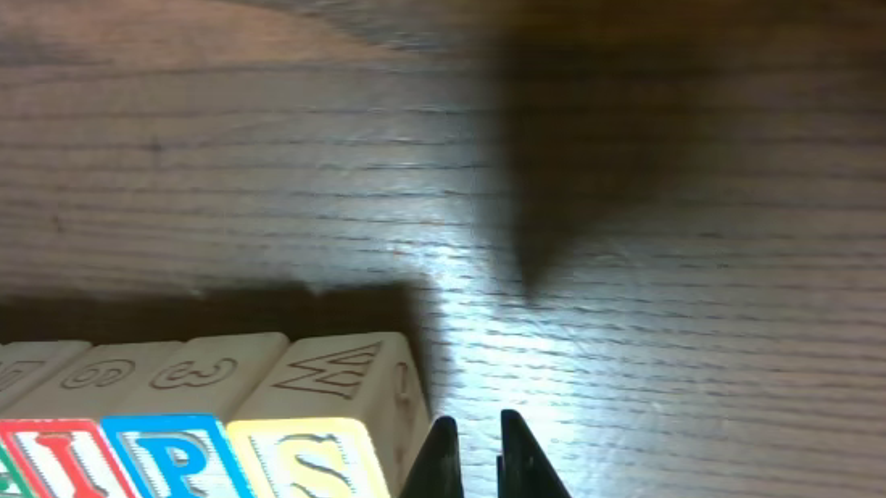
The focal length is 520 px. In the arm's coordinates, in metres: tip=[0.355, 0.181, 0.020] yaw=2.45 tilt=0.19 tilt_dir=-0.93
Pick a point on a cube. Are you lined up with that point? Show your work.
Cube: at (329, 424)
Going straight down, the gripper lands at: (488, 371)
Error right in the image ≈ -0.026 m
Error up in the image ≈ 0.005 m, after correcting for the viewing angle (in raw pixels, the point is below the landing spot)
Image right, in the arm's axes = (cos(yaw), sin(yaw)) = (cos(2.45), sin(2.45)) = (-0.770, 0.638)
Image up, in the arm's axes = (-sin(yaw), cos(yaw)) = (-0.638, -0.770)
Move = error right × image right + error up × image up = -0.026 × (-0.770, 0.638) + 0.005 × (-0.638, -0.770) = (0.017, -0.020) m
New position = tip + move = (0.355, 0.181) + (0.017, -0.020) = (0.372, 0.161) m
Length of the move = √(0.017² + (-0.020)²) = 0.026 m
Lined up (within 0.02 m)? 0.026 ≥ 0.02, so no
